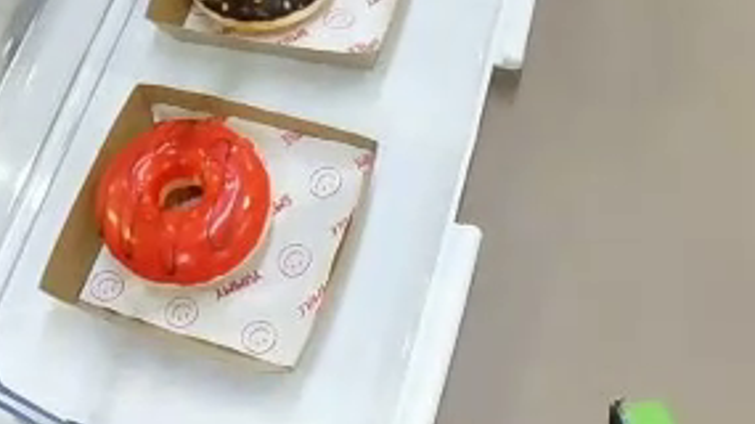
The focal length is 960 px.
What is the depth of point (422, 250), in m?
0.483
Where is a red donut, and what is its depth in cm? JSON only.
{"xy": [186, 192], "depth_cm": 50.8}
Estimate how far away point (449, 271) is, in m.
0.458
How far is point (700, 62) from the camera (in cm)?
51.6
